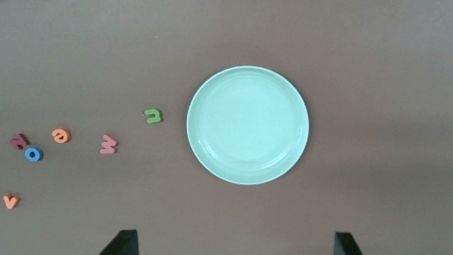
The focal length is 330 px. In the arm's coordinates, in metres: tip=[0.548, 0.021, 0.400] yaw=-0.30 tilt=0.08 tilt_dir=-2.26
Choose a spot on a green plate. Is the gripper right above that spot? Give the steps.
Green plate: at (246, 119)
Spot straight below the gripper: (259, 108)
Gap right in the image ≈ -0.022 m
Gap up in the image ≈ -0.017 m
Image right, in the arm's axes = (cos(yaw), sin(yaw)) = (cos(-0.30), sin(-0.30)) = (0.955, -0.296)
Image up, in the arm's axes = (-sin(yaw), cos(yaw)) = (0.296, 0.955)
Move = gap right × image right + gap up × image up = -0.022 × (0.955, -0.296) + (-0.017) × (0.296, 0.955) = (-0.026, -0.010) m
New position = tip + move = (0.548, 0.021) + (-0.026, -0.010) = (0.522, 0.011) m
Distance to move = √((-0.026)² + (-0.010)²) = 0.028 m
Lined up (within 0.02 m)? 0.028 ≥ 0.02, so no
